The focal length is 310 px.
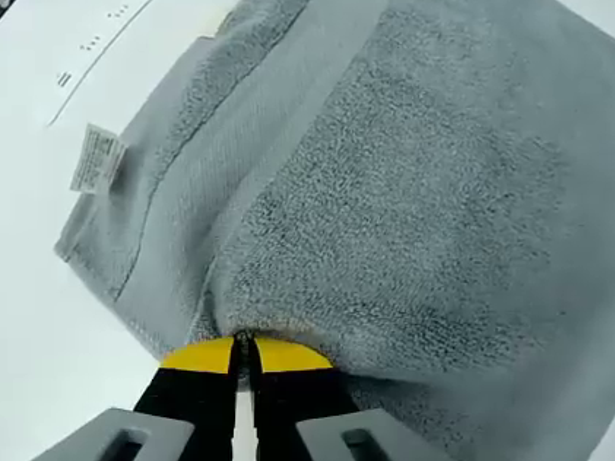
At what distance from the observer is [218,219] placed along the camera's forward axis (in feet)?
0.426

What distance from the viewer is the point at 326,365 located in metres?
0.087

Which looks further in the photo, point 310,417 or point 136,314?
point 136,314

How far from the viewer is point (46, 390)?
0.130 meters

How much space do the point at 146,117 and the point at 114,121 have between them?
0.035 metres

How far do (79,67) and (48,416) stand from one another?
11.07 inches

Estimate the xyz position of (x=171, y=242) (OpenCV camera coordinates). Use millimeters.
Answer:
(-59, 6, 126)

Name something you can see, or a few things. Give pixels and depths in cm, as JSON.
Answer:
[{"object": "white label", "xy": [95, 158], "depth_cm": 13.7}]

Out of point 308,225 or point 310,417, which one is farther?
point 308,225

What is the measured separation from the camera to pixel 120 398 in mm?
126

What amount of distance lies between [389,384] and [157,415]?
84 mm

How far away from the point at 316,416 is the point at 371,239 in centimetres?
7.1

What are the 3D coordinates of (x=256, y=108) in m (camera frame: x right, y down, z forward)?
(-0.024, -0.058, 0.139)

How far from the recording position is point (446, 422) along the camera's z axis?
0.340 ft

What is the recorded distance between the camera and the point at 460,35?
140 millimetres

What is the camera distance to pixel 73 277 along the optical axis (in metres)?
0.143

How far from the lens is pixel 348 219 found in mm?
123

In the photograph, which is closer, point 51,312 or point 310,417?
point 310,417
